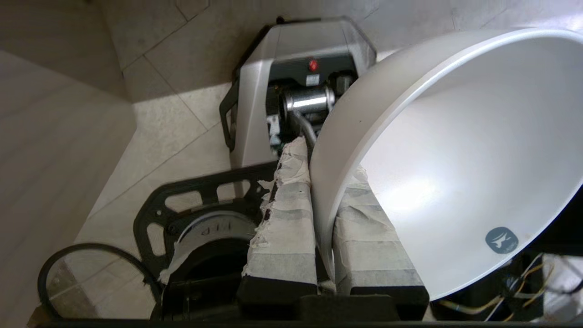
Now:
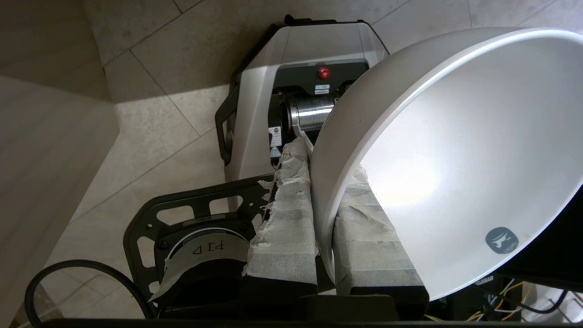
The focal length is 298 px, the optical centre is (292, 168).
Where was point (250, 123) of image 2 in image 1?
[250, 113]
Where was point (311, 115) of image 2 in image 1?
[305, 105]
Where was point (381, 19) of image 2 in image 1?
[367, 17]
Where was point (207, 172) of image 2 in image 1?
[214, 162]
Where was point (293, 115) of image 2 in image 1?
[289, 106]
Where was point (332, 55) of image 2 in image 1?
[319, 49]
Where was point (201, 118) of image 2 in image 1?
[207, 113]
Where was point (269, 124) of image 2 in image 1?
[267, 113]
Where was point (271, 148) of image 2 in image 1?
[270, 136]
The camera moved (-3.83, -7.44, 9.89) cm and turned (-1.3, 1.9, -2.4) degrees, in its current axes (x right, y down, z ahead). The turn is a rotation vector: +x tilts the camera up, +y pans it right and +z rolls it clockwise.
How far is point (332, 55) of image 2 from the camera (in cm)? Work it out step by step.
Same point in image 1: (319, 49)
Lens distortion: small
Without the rotation = (319, 49) rotated by (1.3, -1.9, 2.4) degrees = (314, 42)
Shift in x = 314 − 332 = -18 px
Pixels from centre = 314 − 292 = 22 px
Depth = (focal length × move right − pixels from centre × move ahead) ÷ shift = (298 × (-3.83) − 22 × 9.89) ÷ (-18) = (-1141.34 − 217.58) ÷ (-18) = -1358.92 ÷ (-18) = 75.5 cm
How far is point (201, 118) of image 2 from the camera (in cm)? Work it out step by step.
Same point in image 1: (207, 113)
Lens distortion: small
Without the rotation = (207, 113) rotated by (1.3, -1.9, 2.4) degrees = (198, 102)
Shift in y = 102 − 118 = -16 px
Pixels from centre = 102 − 168 = -66 px
Depth = (focal length × move down − pixels from centre × move ahead) ÷ shift = (298 × (-7.44) − (-66) × 9.89) ÷ (-16) = (-2217.12 − (-652.74)) ÷ (-16) = -1564.38 ÷ (-16) = 97.8 cm
